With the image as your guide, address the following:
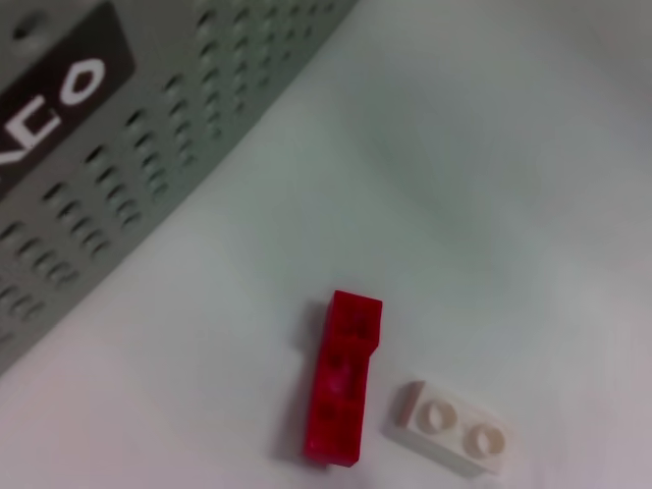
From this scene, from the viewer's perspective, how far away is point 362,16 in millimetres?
223

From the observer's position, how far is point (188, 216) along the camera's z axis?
0.196 metres

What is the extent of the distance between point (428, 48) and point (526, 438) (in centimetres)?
13.7

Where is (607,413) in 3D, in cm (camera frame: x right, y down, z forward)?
(9.3, 5.3, 20.3)

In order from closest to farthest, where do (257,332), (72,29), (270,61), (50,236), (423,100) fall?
(72,29), (50,236), (270,61), (257,332), (423,100)

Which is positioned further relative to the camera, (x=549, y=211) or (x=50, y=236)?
(x=549, y=211)

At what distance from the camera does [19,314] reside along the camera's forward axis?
0.141 m

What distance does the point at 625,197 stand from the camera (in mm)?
223

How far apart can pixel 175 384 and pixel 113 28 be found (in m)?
0.117

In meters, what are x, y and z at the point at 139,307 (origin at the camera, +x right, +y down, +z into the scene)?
(-0.054, 0.018, 0.187)

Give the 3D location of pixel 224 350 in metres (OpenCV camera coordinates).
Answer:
(-0.029, 0.031, 0.188)

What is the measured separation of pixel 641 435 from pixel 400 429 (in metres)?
0.081

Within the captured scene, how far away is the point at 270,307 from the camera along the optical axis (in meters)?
0.193

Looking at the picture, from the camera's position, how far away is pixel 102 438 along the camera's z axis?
0.177 meters

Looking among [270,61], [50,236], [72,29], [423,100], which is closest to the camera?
[72,29]

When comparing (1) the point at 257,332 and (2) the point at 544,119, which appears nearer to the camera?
(1) the point at 257,332

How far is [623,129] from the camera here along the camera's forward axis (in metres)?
0.230

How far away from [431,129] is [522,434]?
10.5 centimetres

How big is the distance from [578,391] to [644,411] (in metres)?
0.024

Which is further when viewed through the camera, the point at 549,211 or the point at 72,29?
the point at 549,211

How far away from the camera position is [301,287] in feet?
0.644

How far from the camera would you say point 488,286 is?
20.7cm

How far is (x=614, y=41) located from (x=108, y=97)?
0.680 feet
